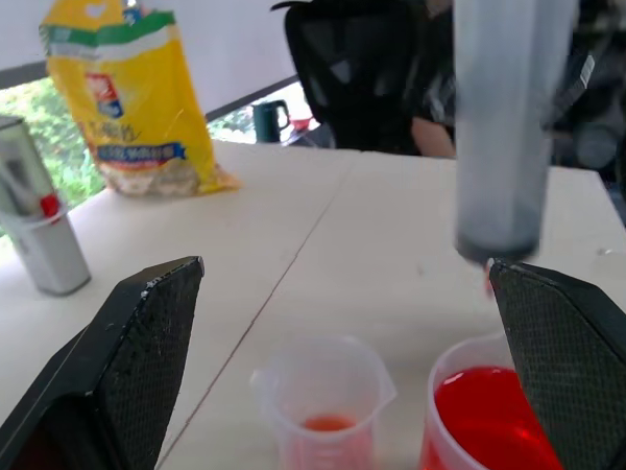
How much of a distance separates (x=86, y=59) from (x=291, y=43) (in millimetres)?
665

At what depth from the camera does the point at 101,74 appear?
0.52 metres

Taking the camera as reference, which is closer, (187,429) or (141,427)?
(141,427)

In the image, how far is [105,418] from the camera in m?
0.06

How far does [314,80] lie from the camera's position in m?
1.14

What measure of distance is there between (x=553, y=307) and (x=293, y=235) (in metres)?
0.47

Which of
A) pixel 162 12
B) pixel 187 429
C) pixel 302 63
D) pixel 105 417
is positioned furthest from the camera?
pixel 302 63

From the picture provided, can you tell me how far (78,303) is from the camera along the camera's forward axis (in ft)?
1.44

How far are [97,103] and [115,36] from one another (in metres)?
0.10

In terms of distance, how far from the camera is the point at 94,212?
0.61m

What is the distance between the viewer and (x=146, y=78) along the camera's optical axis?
20.96 inches

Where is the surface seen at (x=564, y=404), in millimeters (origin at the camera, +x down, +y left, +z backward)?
(30, -45, -73)

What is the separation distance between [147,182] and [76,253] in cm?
18.5

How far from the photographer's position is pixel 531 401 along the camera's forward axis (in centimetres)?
8.3

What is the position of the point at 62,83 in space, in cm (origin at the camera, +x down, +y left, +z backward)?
(-21.5, 35.5, -57.3)

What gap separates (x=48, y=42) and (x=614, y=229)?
0.79 meters

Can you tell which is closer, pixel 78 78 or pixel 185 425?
pixel 185 425

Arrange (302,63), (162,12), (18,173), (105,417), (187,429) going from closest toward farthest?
(105,417) < (187,429) < (18,173) < (162,12) < (302,63)

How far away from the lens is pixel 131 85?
1.735 feet

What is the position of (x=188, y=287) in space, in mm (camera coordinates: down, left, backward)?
(12, 28, -90)

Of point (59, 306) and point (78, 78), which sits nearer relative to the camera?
point (59, 306)

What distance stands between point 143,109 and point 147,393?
553 mm

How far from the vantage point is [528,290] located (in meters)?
0.08
